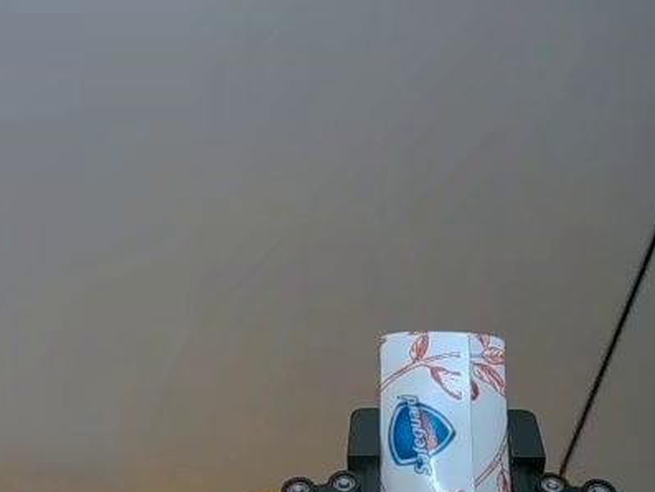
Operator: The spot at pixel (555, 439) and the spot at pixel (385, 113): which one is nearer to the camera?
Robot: Closer: the spot at pixel (385, 113)
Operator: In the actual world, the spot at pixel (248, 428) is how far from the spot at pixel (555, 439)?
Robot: My estimate is 19 centimeters.
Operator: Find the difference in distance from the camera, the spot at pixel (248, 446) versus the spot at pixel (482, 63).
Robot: Around 9 centimeters, I think.
